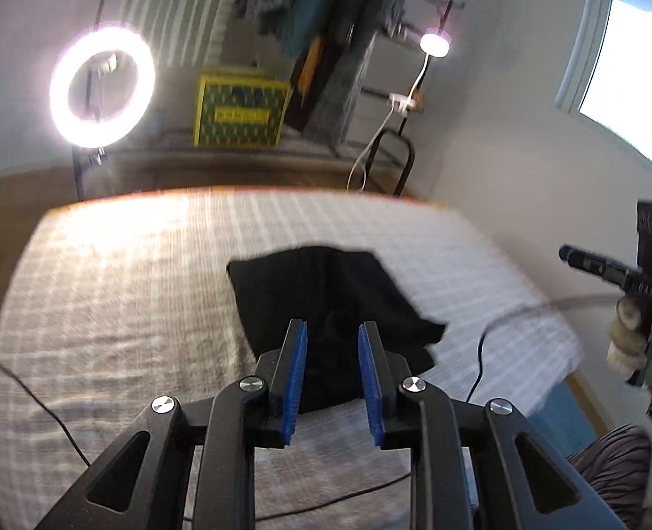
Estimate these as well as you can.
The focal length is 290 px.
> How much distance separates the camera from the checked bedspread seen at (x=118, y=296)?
~36.3 cm
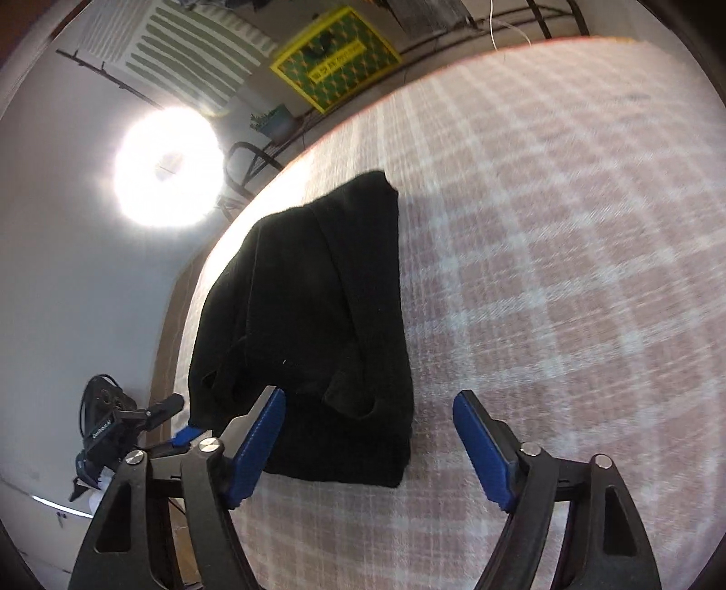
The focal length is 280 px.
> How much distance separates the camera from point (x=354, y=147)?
~34.6 cm
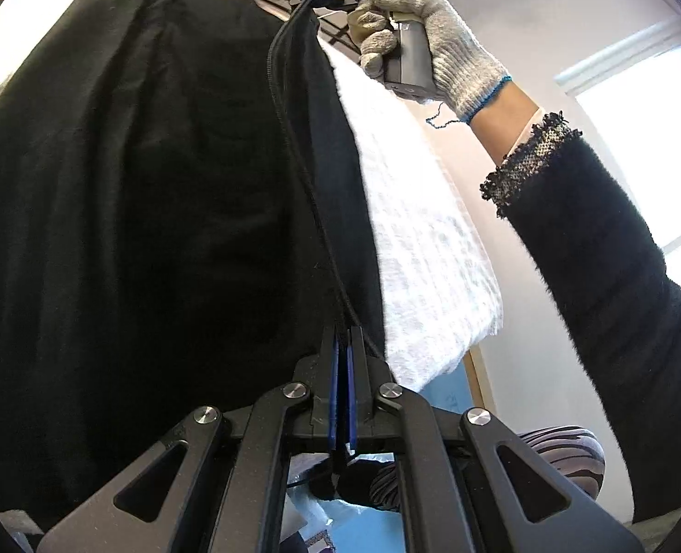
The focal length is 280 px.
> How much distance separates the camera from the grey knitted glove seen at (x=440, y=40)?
~11.4 cm
